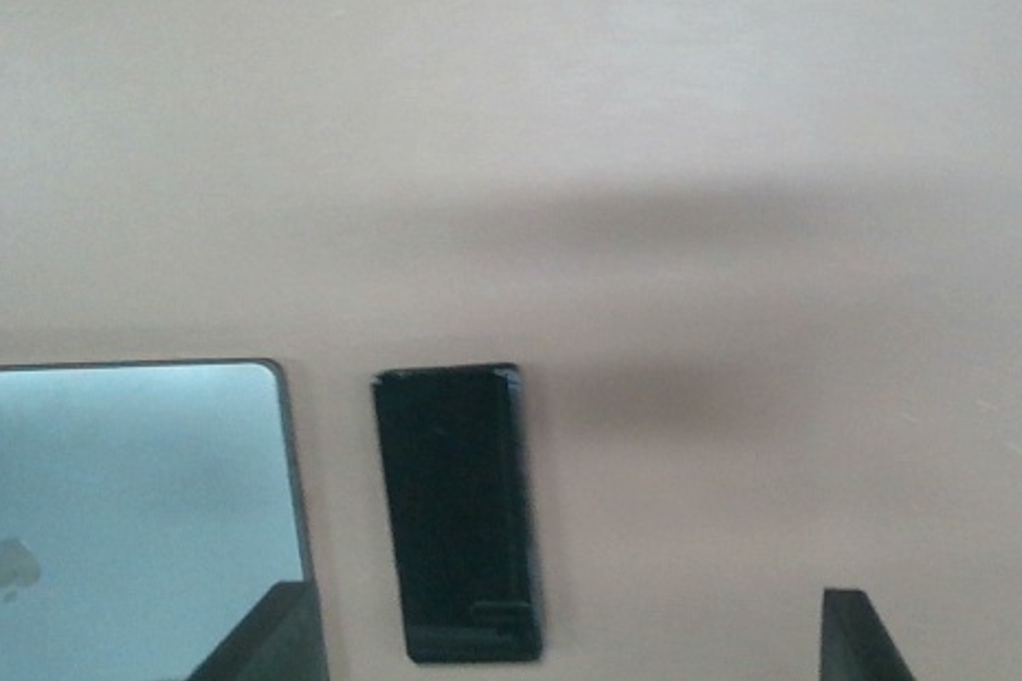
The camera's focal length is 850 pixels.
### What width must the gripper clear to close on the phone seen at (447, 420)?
7 centimeters

